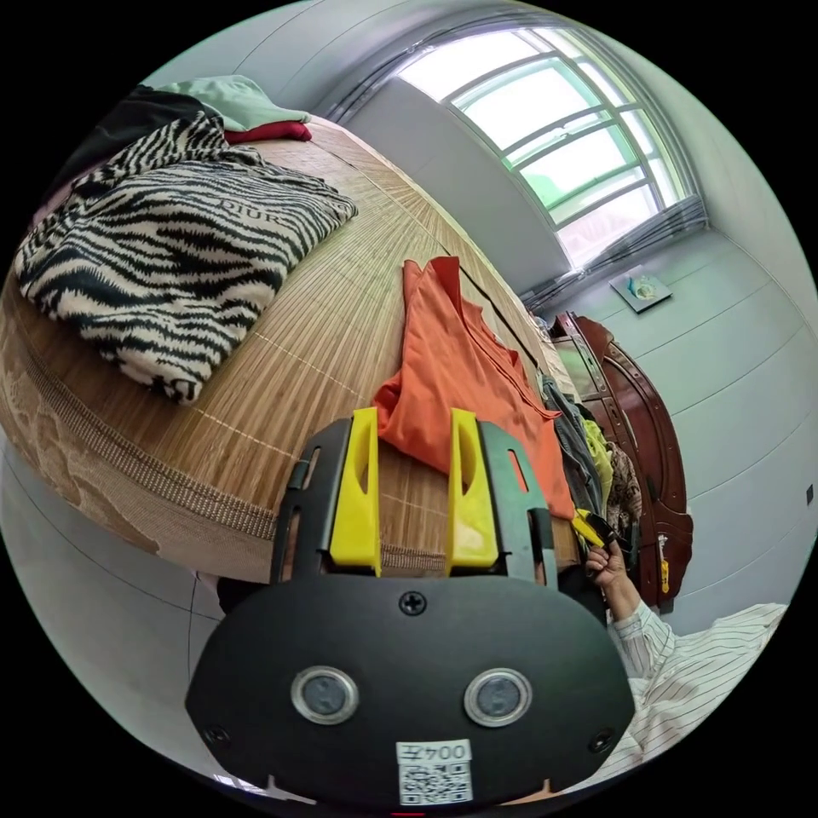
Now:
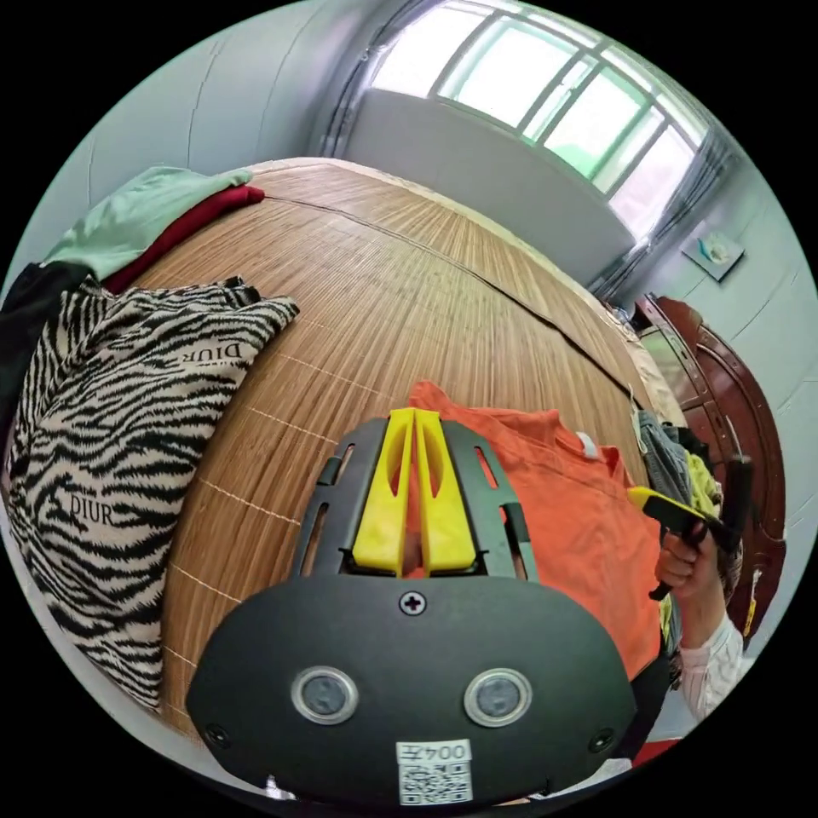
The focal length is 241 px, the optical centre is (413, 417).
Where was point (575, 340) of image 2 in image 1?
[501, 313]
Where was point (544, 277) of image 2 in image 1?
[485, 271]
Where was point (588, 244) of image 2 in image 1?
[527, 262]
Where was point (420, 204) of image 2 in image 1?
[406, 189]
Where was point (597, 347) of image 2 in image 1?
[516, 327]
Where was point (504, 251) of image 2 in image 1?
[460, 244]
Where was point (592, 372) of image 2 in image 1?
[510, 336]
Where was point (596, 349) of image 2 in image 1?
[514, 327]
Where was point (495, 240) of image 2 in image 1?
[454, 234]
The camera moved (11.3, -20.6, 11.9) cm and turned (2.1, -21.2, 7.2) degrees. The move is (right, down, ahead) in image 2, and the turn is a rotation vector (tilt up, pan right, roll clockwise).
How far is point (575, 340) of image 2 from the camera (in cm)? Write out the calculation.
Same point in image 1: (501, 313)
Lens distortion: too large to triangulate
Depth ~ 54.2 cm
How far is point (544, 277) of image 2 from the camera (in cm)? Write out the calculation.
Same point in image 1: (485, 271)
Lens distortion: too large to triangulate
Depth ~ 78.2 cm
